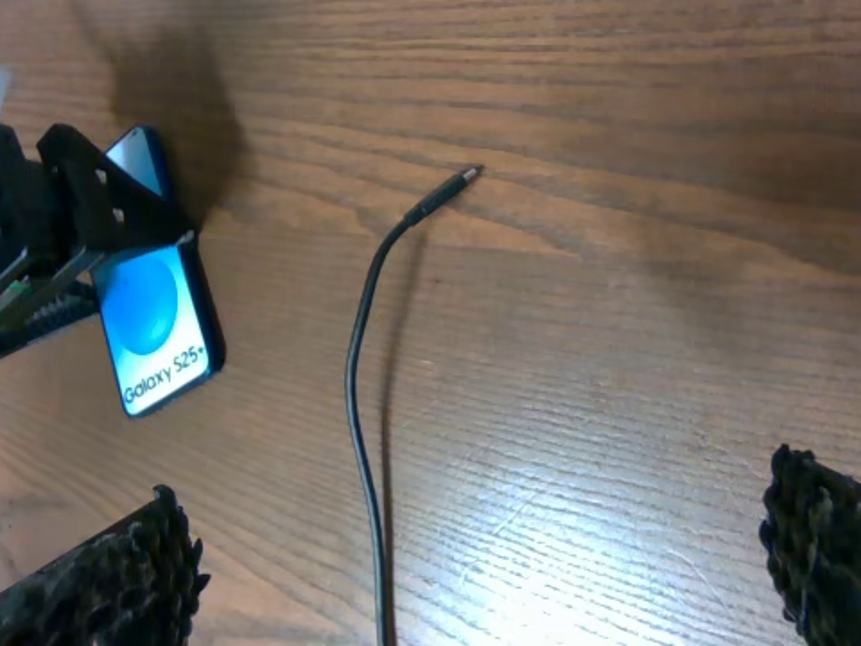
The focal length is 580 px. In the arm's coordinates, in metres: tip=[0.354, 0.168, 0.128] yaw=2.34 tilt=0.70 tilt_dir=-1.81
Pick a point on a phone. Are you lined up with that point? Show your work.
Phone: pixel (155, 305)
Spot straight below the gripper: (610, 462)
Error right in the picture: about -0.235 m
Error up in the picture: about 0.073 m
Picture right, in the arm's axes = (cos(yaw), sin(yaw)) = (cos(2.34), sin(2.34)) = (-0.696, 0.718)
Picture up, in the arm's axes = (-sin(yaw), cos(yaw)) = (-0.718, -0.696)
Move = error right * picture right + error up * picture up = -0.235 * (-0.696, 0.718) + 0.073 * (-0.718, -0.696) = (0.111, -0.220) m
Target = tip + move = (0.354, 0.168) + (0.111, -0.220) = (0.465, -0.052) m
Distance to move = sqrt(0.111^2 + (-0.220)^2) = 0.246 m
Lined up (within 0.02 m)? 0.246 >= 0.02, so no
